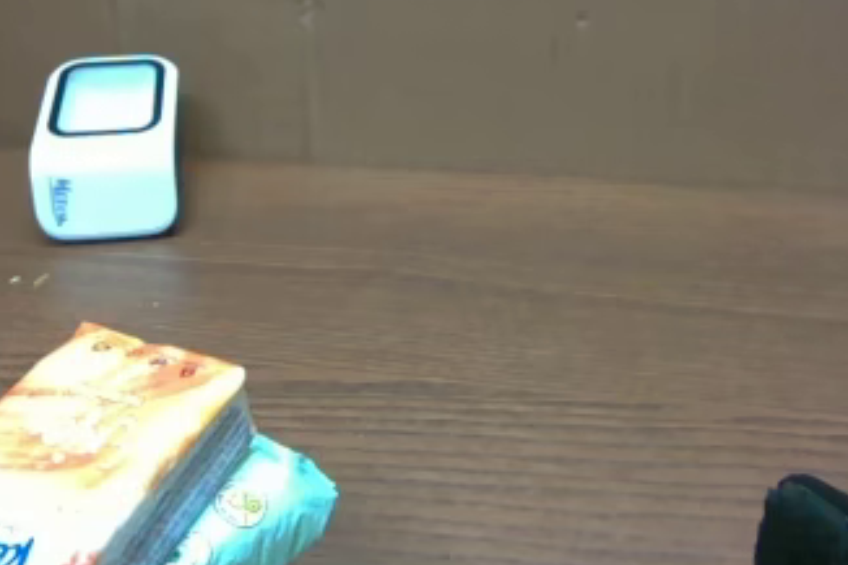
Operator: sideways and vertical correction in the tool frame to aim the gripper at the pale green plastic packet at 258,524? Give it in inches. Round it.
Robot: left by 1, then down by 3
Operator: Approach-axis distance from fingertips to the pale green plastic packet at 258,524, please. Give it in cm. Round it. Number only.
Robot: 8
